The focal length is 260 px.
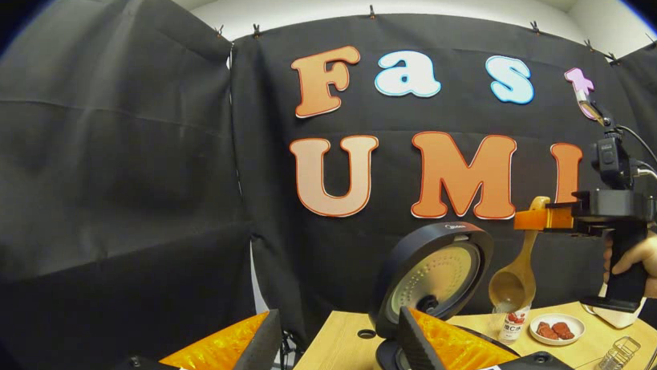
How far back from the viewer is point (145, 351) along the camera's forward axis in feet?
1.369

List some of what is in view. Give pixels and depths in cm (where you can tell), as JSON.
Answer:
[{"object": "small bottle", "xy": [514, 324], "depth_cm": 44.3}, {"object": "wooden spoon", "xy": [514, 278]}, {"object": "small wire holder", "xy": [618, 356]}, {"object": "white plate", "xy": [557, 329]}]

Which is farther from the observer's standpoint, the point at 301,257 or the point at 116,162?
the point at 301,257

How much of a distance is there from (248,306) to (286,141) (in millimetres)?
799

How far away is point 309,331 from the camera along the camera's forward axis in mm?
1003

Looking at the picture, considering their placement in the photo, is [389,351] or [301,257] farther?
[301,257]

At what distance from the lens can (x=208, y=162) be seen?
2.794ft

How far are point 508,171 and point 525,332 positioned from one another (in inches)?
22.98

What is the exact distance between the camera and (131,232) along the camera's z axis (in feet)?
1.632

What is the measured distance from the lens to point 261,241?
39.61 inches

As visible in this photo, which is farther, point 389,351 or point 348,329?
point 348,329

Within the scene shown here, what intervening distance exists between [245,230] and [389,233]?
0.563 metres

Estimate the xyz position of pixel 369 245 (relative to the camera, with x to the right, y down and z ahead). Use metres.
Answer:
(0.141, 0.234, 0.850)

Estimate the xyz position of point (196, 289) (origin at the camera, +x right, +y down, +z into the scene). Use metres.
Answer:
(-0.426, 0.367, 0.676)

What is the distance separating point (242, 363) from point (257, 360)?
0.015 meters

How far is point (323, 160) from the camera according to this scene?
902 millimetres

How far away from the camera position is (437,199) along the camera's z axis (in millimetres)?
753

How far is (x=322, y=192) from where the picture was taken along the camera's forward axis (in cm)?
90.4
